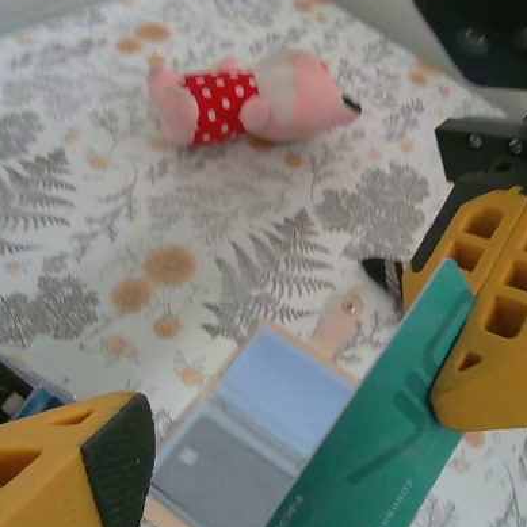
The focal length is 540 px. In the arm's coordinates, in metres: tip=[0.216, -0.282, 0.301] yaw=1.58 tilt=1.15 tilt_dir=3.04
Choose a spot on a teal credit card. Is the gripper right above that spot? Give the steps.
Teal credit card: pixel (367, 480)
Spot straight below the gripper: (311, 460)
Offset right in the image ≈ 0.016 m
Offset up in the image ≈ 0.000 m
Image right, in the arm's axes = (cos(yaw), sin(yaw)) = (cos(1.58), sin(1.58)) = (-0.009, 1.000)
Image up, in the arm's axes = (-sin(yaw), cos(yaw)) = (-1.000, -0.009)
Move = offset right · image right + offset up · image up = 0.016 · (-0.009, 1.000) + 0.000 · (-1.000, -0.009) = (0.000, 0.016) m
Goal = tip + move = (0.216, -0.282) + (0.000, 0.016) = (0.216, -0.266) m
Distance to move = √(0.000² + 0.016²) = 0.016 m
Lined up (within 0.02 m)? 0.016 < 0.02, so yes
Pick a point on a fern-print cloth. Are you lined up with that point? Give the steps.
Fern-print cloth: pixel (114, 256)
Spot straight below the gripper: (311, 460)
Offset right in the image ≈ -0.117 m
Offset up in the image ≈ 0.222 m
Image right, in the arm's axes = (cos(yaw), sin(yaw)) = (cos(1.58), sin(1.58)) = (-0.009, 1.000)
Image up, in the arm's axes = (-sin(yaw), cos(yaw)) = (-1.000, -0.009)
Move = offset right · image right + offset up · image up = -0.117 · (-0.009, 1.000) + 0.222 · (-1.000, -0.009) = (-0.221, -0.119) m
Goal = tip + move = (0.216, -0.282) + (-0.221, -0.119) = (-0.005, -0.401) m
Distance to move = √((-0.221)² + (-0.119)²) = 0.251 m
Lined up (within 0.02 m)? 0.251 ≥ 0.02, so no
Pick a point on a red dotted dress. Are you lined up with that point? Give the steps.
Red dotted dress: pixel (220, 94)
Spot straight below the gripper: (311, 460)
Offset right in the image ≈ -0.055 m
Offset up in the image ≈ 0.371 m
Image right, in the arm's axes = (cos(yaw), sin(yaw)) = (cos(1.58), sin(1.58)) = (-0.009, 1.000)
Image up, in the arm's axes = (-sin(yaw), cos(yaw)) = (-1.000, -0.009)
Move = offset right · image right + offset up · image up = -0.055 · (-0.009, 1.000) + 0.371 · (-1.000, -0.009) = (-0.371, -0.058) m
Goal = tip + move = (0.216, -0.282) + (-0.371, -0.058) = (-0.155, -0.340) m
Distance to move = √((-0.371)² + (-0.058)²) = 0.376 m
Lined up (within 0.02 m)? 0.376 ≥ 0.02, so no
